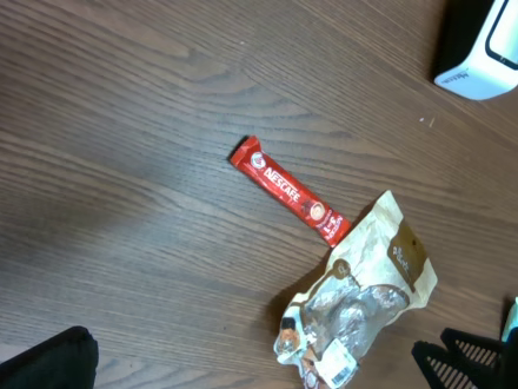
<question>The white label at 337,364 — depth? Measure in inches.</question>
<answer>Its depth is about 16.5 inches.</answer>
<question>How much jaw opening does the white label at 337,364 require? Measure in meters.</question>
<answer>Around 0.040 meters, I'd say.</answer>
